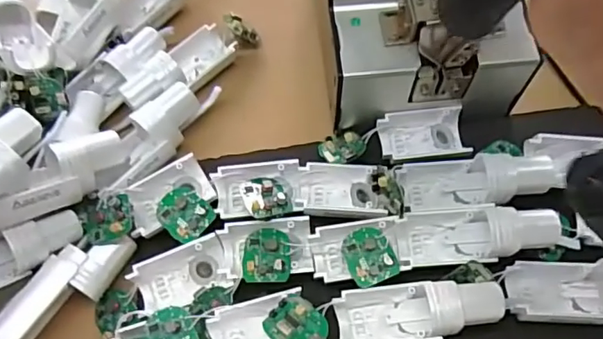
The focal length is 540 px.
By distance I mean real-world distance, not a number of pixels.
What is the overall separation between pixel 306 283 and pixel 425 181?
10.6 cm

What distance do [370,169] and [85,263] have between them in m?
0.188

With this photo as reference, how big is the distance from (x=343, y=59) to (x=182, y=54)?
0.145 meters

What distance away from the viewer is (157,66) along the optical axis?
1.244 ft

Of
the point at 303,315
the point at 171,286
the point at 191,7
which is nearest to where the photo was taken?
the point at 303,315

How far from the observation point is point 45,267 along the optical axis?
32.4 centimetres

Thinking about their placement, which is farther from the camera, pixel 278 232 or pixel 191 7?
pixel 191 7

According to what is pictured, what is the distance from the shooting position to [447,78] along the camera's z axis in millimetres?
336

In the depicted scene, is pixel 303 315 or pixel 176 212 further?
pixel 176 212

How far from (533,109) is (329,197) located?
158 mm

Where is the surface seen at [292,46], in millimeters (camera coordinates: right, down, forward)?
(-7, -100, 438)

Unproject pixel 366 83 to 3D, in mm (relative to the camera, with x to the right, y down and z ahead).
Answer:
(45, -59, 368)

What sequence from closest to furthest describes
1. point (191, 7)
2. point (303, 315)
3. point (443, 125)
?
1. point (303, 315)
2. point (443, 125)
3. point (191, 7)

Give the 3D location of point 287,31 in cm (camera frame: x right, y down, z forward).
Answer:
(-1.1, -11.3, 44.0)

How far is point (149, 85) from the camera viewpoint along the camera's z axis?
375 mm

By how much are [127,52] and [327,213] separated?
18.6cm

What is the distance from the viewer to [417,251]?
0.344m

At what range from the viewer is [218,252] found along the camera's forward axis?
1.124ft

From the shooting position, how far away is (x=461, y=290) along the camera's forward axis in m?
0.298

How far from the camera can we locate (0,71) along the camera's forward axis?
0.360 m

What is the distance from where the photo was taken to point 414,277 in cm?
31.8

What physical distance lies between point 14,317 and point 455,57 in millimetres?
303

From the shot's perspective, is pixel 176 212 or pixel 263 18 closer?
pixel 176 212
